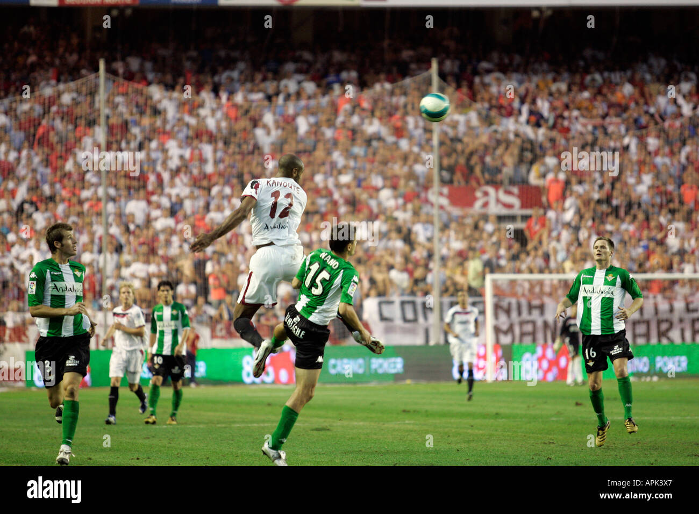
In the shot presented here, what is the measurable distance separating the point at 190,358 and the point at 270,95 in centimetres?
1097

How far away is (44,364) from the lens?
8.79 meters

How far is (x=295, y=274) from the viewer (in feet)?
29.5

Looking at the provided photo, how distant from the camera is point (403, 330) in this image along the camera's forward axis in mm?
20203

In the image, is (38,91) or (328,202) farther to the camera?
(38,91)

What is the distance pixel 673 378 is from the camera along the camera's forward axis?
2066cm

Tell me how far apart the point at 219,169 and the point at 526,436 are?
488 inches

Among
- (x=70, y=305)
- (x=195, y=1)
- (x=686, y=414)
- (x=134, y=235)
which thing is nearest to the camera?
(x=70, y=305)

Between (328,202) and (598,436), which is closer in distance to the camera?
(598,436)

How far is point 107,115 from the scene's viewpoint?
65.3ft

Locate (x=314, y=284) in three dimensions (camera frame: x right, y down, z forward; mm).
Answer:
(-311, 248, 8000)

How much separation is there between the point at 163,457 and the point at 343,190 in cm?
1279

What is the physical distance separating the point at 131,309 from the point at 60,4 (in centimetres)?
1467

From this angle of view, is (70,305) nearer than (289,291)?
Yes

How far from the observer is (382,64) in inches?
1147

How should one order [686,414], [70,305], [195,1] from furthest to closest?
1. [195,1]
2. [686,414]
3. [70,305]

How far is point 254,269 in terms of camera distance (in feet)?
28.9

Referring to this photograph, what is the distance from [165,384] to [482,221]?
8.28 m

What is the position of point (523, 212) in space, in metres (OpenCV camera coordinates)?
(4.18, -1.06, 21.38)

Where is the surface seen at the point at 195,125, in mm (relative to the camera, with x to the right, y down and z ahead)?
(-3685, -3158, 21359)

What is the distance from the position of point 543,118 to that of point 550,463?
1940 centimetres

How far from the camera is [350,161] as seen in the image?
70.3 feet

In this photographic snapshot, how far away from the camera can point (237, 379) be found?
20.3 metres
